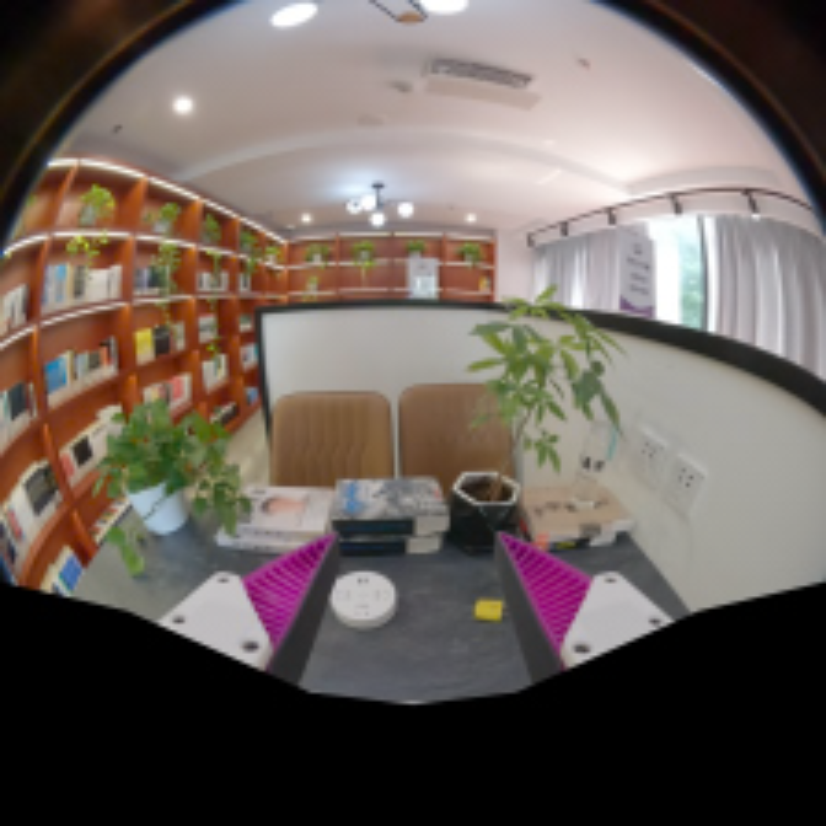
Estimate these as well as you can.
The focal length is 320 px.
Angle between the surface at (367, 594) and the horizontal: 1 degree
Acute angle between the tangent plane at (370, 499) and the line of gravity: 89 degrees
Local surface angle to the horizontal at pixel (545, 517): 2 degrees
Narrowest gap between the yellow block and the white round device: 12 cm
